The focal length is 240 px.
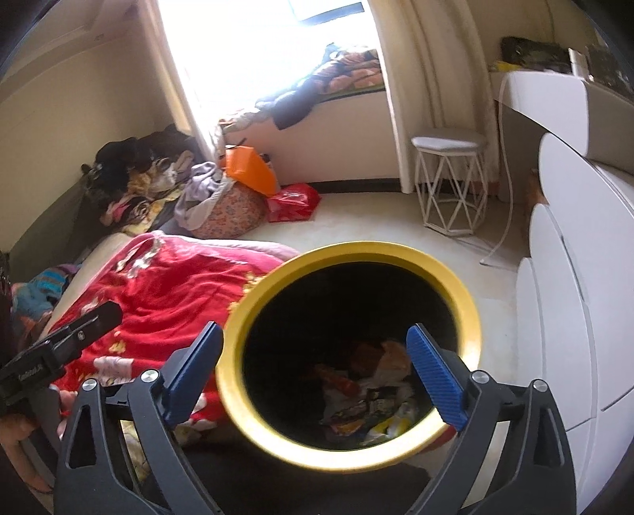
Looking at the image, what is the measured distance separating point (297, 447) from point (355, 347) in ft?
0.929

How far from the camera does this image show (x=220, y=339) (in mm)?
108

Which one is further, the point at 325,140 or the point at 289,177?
the point at 289,177

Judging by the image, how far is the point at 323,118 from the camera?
132.2 centimetres

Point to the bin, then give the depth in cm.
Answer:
[277, 277], 32.1 cm

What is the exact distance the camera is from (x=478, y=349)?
0.538 feet

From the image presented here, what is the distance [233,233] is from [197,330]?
137.2cm

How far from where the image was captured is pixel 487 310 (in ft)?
2.246

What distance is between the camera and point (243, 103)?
1.749 m

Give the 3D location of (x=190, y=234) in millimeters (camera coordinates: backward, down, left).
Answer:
(-1602, -186, 911)

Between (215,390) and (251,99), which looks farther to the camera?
(251,99)

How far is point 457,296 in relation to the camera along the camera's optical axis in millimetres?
218

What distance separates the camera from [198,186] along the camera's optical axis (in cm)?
143.4

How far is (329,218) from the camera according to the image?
58.25 inches

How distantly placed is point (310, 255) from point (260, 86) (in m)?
1.939

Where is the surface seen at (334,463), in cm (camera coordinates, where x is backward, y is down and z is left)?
(-13.1, 14.8, -1.4)

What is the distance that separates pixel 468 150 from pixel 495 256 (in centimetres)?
45.5

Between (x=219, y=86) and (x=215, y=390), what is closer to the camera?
(x=215, y=390)
